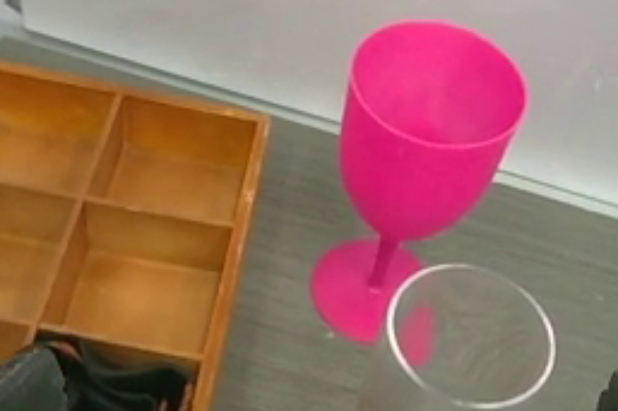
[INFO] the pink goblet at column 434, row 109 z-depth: 0.489 m
